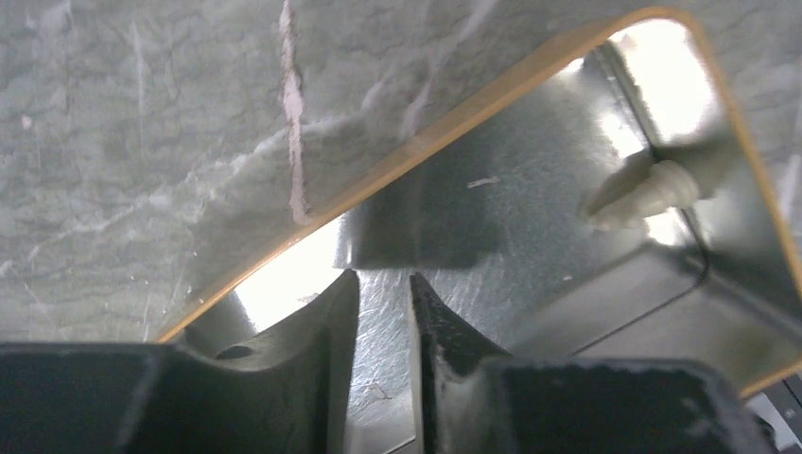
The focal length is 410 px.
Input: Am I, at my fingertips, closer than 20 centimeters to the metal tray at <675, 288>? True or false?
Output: true
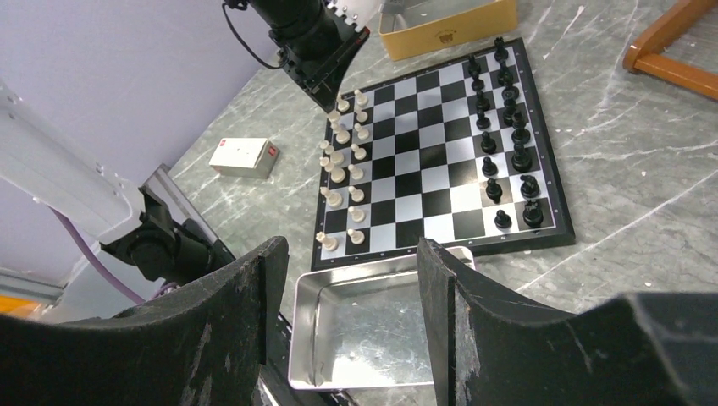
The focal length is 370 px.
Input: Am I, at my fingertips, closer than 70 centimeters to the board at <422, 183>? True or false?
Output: true
